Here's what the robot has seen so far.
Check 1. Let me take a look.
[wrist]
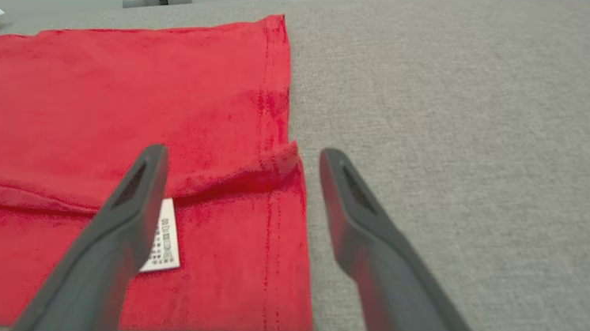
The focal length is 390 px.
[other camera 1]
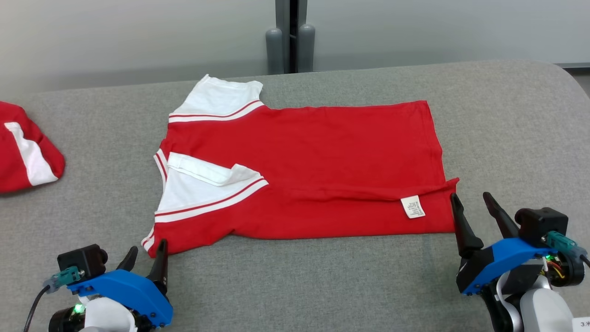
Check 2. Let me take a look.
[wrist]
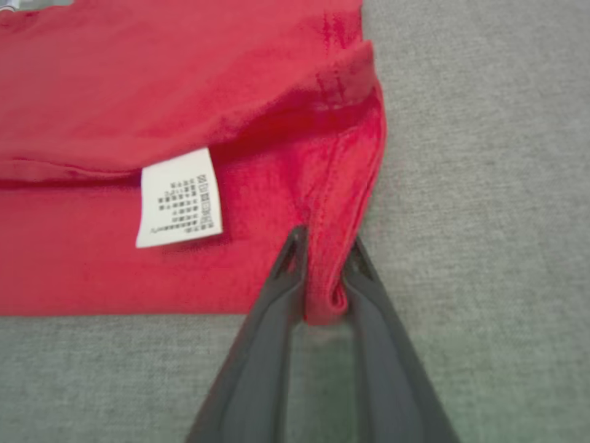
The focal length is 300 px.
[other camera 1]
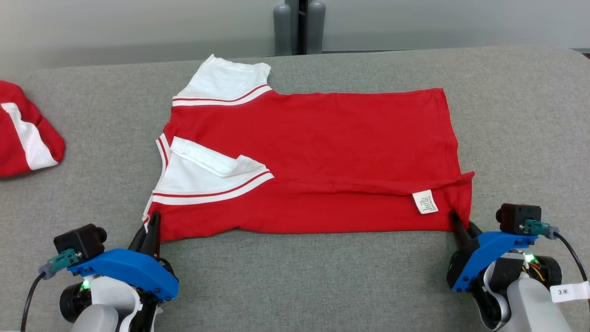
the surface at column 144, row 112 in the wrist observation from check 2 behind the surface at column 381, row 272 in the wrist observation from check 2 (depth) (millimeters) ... 54
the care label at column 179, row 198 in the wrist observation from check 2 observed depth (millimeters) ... 102
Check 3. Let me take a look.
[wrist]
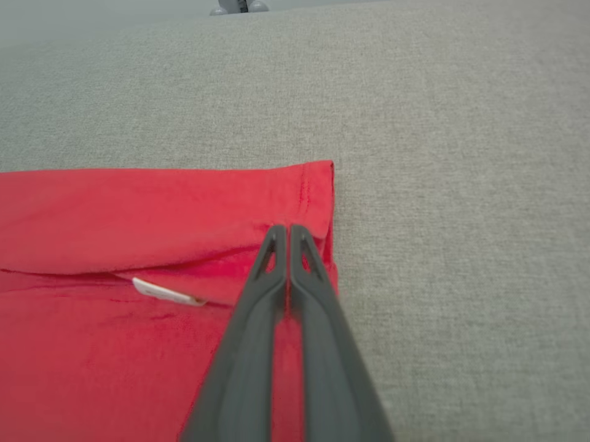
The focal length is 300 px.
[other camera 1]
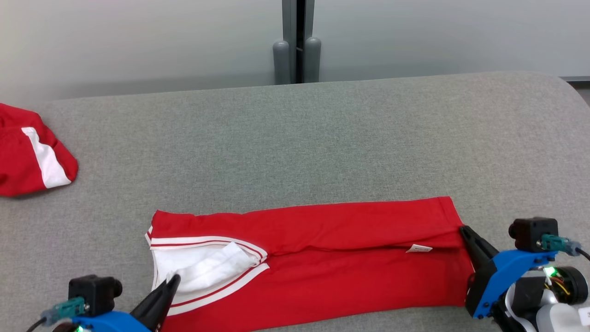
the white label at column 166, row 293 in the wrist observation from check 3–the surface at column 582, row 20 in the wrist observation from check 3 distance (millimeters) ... 395
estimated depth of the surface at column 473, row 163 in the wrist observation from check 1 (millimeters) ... 211
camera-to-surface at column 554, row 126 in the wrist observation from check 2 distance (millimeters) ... 100
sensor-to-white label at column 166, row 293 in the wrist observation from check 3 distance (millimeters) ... 144
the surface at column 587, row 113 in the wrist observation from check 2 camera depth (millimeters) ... 100
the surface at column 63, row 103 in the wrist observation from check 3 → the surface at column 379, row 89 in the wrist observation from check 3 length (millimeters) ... 264
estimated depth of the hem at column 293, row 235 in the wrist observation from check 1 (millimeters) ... 176
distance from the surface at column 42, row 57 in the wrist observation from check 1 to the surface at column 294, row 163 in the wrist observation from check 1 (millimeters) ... 226
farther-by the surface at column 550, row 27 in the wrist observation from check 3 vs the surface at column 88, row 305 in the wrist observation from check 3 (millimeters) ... 95
